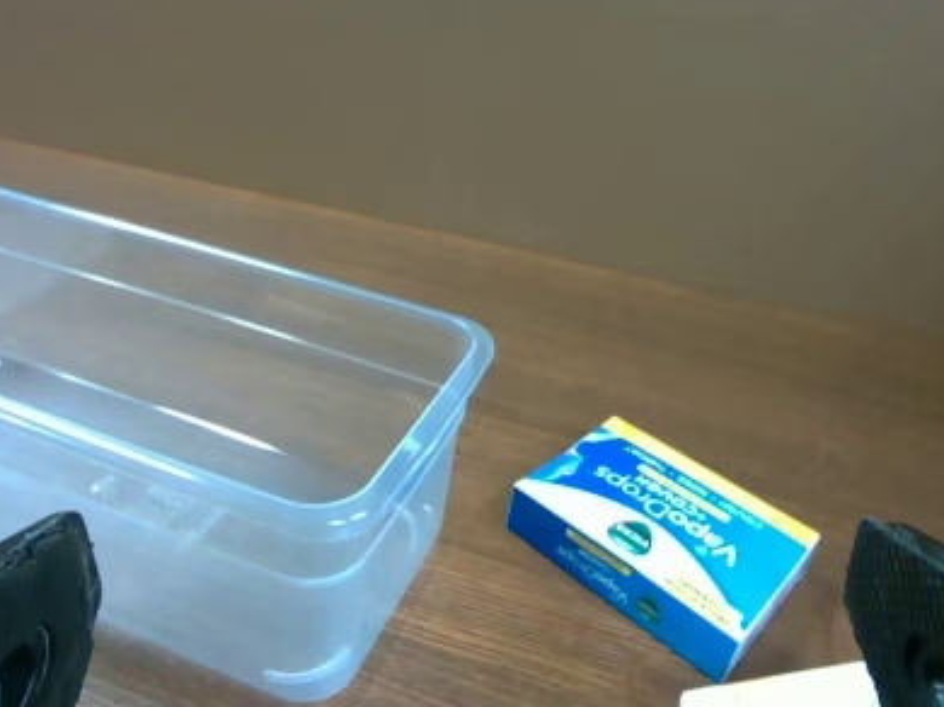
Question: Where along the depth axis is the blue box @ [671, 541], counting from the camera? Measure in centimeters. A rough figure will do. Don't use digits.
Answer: Thirty-three centimetres.

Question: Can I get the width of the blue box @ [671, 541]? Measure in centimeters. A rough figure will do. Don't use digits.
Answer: Eleven centimetres.

